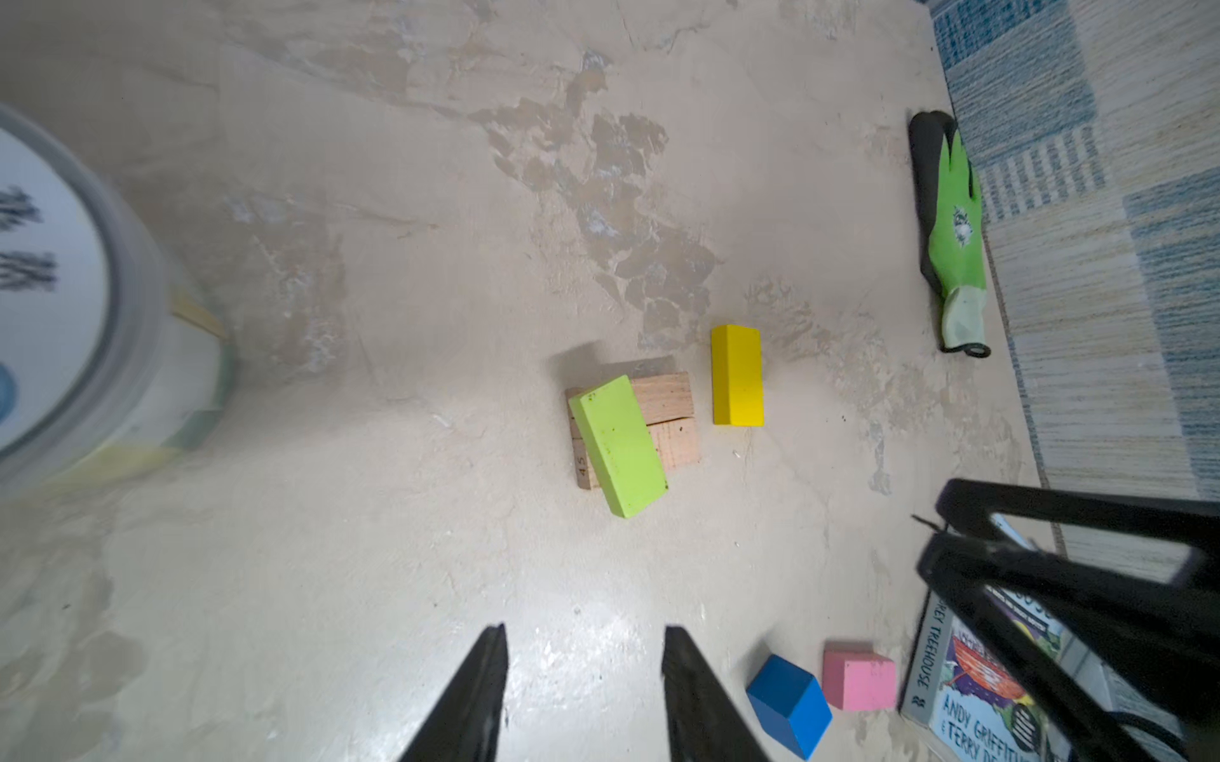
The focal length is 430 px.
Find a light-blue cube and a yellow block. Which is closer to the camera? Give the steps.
Light-blue cube: at (790, 705), depth ≈ 24.2 cm
Yellow block: at (734, 342), depth ≈ 27.5 cm
Comparison: 24.2 < 27.5
Closer to the camera: light-blue cube
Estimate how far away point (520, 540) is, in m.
0.211
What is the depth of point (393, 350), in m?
0.195
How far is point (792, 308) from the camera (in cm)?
32.9
